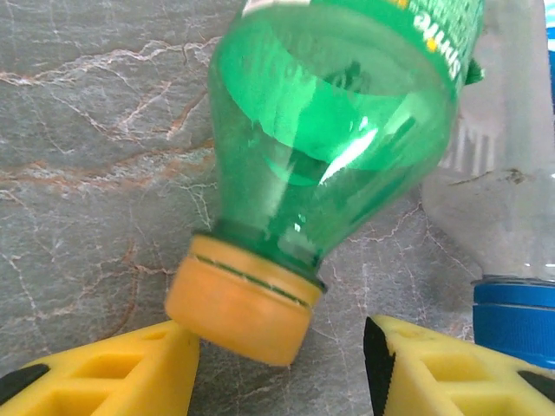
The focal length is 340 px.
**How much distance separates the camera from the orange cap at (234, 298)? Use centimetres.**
6.1 cm.

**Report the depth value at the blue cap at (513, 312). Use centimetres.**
9.5 cm.

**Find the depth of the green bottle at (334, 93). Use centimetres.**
6.3 cm.

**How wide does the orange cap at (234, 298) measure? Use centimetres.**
1.7 cm.

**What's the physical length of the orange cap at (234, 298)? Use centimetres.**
2.7 cm.

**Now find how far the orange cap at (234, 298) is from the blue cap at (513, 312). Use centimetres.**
8.3 cm.

